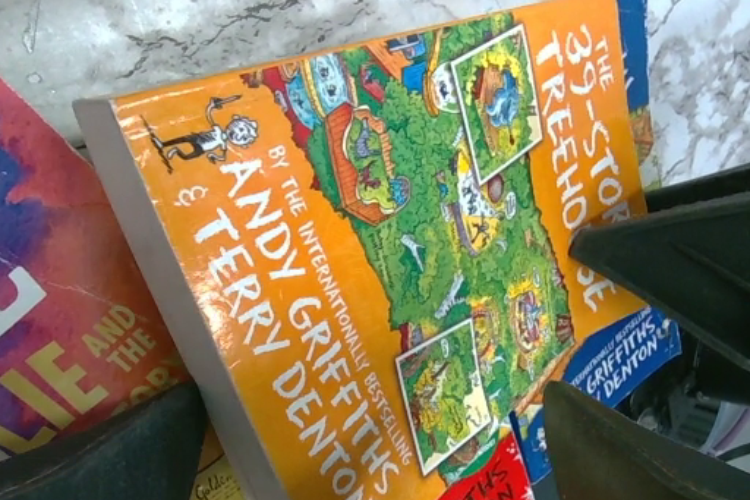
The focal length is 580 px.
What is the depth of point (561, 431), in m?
0.132
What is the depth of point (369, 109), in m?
0.145
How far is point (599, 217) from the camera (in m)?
0.232
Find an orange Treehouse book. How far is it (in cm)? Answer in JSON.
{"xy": [349, 219], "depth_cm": 14.4}
